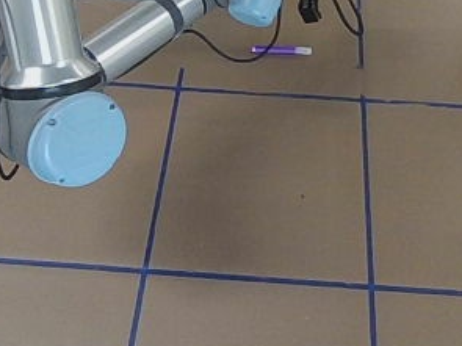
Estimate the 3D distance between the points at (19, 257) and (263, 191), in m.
0.459
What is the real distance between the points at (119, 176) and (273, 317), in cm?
40.0
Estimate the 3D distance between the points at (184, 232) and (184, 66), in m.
0.398
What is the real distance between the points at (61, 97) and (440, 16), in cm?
101.3
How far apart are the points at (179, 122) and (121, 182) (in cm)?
17.3
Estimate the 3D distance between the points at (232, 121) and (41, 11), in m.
0.611
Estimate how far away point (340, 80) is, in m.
1.268
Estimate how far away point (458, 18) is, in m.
1.382
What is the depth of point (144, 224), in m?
1.078
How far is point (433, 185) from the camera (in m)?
1.121
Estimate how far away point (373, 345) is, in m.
0.954
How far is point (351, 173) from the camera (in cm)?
113.9
